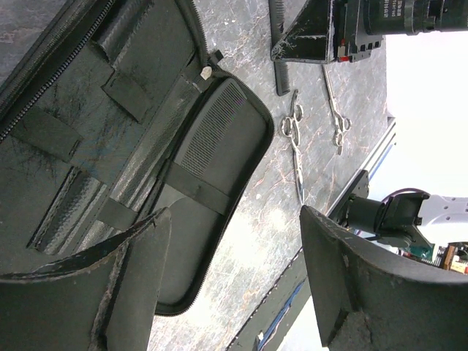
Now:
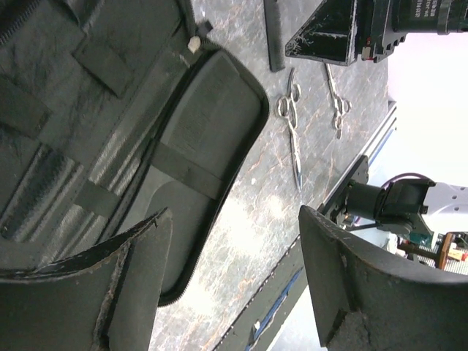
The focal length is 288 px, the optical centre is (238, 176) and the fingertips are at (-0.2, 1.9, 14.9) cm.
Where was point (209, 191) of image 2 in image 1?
[217, 207]
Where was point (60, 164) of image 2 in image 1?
[87, 184]
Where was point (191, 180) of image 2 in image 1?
[202, 197]
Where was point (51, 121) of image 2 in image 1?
[82, 147]
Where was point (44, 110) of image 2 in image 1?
[77, 137]
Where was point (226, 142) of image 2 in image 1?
[234, 160]
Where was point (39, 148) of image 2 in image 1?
[70, 171]
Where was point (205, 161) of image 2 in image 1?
[214, 178]
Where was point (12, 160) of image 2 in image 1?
[48, 182]
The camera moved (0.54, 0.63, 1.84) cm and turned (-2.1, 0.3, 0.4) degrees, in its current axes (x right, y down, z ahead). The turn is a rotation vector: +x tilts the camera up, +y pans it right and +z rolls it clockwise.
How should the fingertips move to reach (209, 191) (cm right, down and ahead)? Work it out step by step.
In image 1: (217, 207)
Lens distortion: small
With the camera's turn undone = (217, 207) rotated by (2.1, -0.3, -0.4) degrees = (216, 197)
Shift in x = 216 - 209 = 7 px, too small to triangulate
Depth: about 25.9 cm
Right of the camera = (x - centre x) * depth / focal length = (209 - 238) * 25.9 / 288 = -2.6 cm
Down from the camera = (y - centre y) * depth / focal length = (191 - 176) * 25.9 / 288 = 1.3 cm
From the fingertips = (right, down, depth) - fingertips = (-2.6, 1.3, 25.9) - (-0.2, 1.9, 14.9) = (-2.4, -0.6, 11.0) cm
Between the fingers? no
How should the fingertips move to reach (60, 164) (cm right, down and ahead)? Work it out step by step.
In image 1: (87, 184)
Lens distortion: small
With the camera's turn undone = (87, 184) rotated by (2.1, -0.3, -0.4) degrees = (85, 175)
Shift in x = 85 - 60 = 25 px
Pixels from centre = 85 - 238 = -153 px
Depth = (focal length * move right - pixels from centre * move ahead) / shift = (288 * 0.54 - (-153) * 1.84) / 25 = (155.52 - (-281.52)) / 25 = 437.04 / 25 = 17.5 cm
Right of the camera: about -11.0 cm
Down from the camera: about -0.8 cm
From the fingertips = (right, down, depth) - fingertips = (-11.0, -0.8, 17.5) - (-0.2, 1.9, 14.9) = (-10.8, -2.7, 2.6) cm
Between the fingers? no
